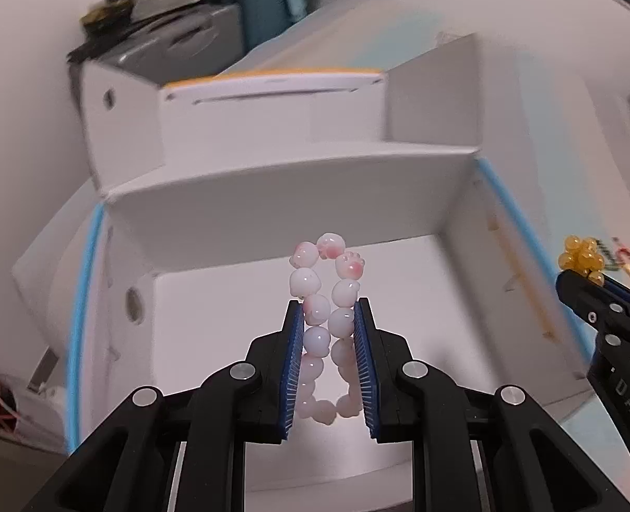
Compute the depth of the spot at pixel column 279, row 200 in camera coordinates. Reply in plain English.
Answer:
Somewhere near 10.4 in.
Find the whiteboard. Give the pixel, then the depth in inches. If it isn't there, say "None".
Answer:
None
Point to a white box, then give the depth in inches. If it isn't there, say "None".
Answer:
column 288, row 201, 10.5 in
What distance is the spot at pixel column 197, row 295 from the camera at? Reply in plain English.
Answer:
Depth: 12.0 in.
